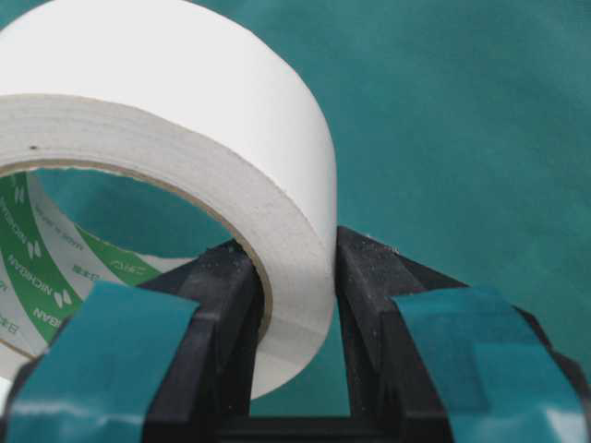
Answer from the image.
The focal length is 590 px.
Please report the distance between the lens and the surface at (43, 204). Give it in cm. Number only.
17
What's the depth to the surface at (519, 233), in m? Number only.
0.30
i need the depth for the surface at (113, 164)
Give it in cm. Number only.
11
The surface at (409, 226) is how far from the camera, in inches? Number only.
12
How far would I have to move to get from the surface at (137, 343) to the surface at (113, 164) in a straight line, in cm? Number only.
4
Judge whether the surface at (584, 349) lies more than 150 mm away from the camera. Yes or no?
Yes.
